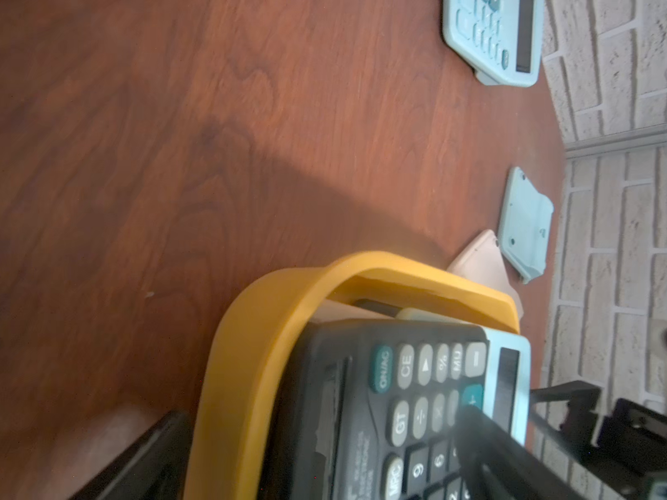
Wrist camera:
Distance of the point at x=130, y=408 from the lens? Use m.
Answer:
0.101 metres
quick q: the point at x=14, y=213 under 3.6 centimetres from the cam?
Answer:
Nope
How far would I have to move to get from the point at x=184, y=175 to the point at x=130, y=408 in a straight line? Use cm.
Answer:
8.7 centimetres
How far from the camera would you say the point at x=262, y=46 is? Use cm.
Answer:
13.7 centimetres
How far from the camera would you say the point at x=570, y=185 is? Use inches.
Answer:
28.4 inches
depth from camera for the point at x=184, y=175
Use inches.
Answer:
4.5 inches
